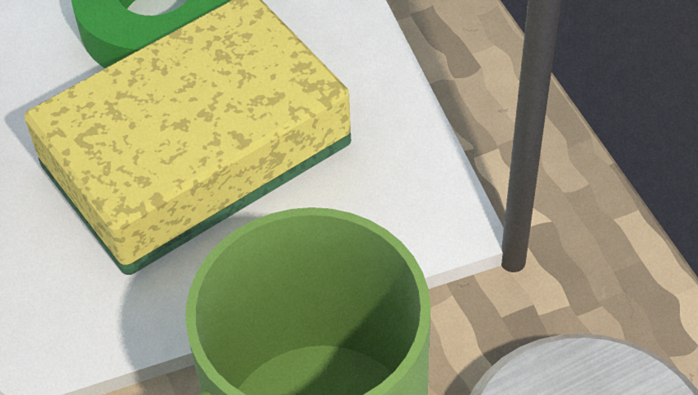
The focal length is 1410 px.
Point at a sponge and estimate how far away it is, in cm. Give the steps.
Location: (189, 130)
Opposite edges: (67, 200), (313, 53)
Apparent size = sqrt((313 - 67)^2 + (200 - 53)^2) = 287 px
Physical size ≈ 10.8 cm
Distance from the camera = focal length * physical size / apparent size = 1410 * 10.8 / 287 = 53.1 cm
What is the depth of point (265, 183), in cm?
53.3
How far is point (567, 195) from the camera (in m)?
0.544
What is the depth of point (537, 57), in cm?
42.6
